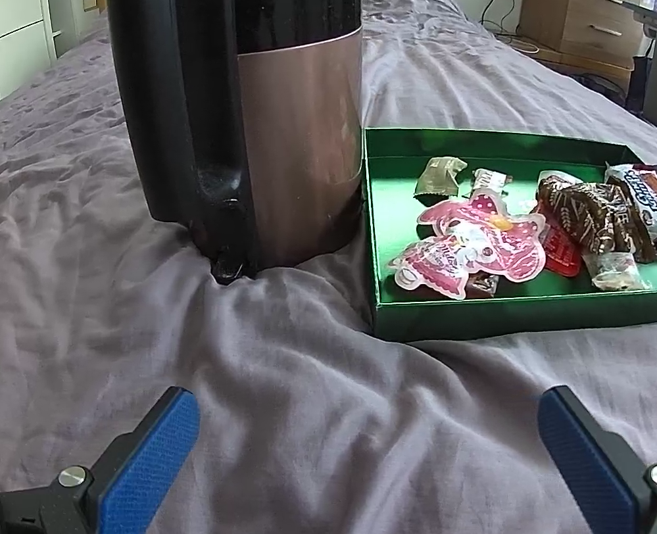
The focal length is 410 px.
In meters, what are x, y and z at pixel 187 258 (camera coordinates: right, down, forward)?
(-0.098, -0.006, 0.270)

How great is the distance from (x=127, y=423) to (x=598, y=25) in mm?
1967

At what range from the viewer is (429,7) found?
107.5 cm

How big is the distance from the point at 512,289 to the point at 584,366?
74 millimetres

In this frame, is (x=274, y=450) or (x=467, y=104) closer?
(x=274, y=450)

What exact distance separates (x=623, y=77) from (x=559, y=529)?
1.937 meters

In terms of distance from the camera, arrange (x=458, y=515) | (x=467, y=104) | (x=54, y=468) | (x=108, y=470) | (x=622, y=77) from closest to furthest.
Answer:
(x=108, y=470), (x=458, y=515), (x=54, y=468), (x=467, y=104), (x=622, y=77)

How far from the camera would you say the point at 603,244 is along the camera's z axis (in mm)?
234

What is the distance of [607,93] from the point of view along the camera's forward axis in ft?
4.068

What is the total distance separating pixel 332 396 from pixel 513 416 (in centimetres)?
8.9

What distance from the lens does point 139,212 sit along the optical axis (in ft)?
1.002

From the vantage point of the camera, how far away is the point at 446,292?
0.777 feet

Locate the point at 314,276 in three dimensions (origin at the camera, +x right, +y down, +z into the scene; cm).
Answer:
(-0.9, 0.6, 25.2)

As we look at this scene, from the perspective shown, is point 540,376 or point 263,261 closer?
point 540,376

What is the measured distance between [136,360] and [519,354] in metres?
0.209

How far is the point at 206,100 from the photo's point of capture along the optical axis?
0.635 ft

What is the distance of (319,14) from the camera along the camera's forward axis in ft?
0.597

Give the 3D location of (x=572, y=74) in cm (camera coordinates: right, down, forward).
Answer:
(99.0, -81.2, 132.1)

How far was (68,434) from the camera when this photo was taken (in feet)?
0.560

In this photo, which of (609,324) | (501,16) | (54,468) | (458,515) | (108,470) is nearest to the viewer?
(108,470)

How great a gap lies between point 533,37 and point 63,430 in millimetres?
2050

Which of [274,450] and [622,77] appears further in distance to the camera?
[622,77]

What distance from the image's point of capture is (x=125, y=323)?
223 millimetres
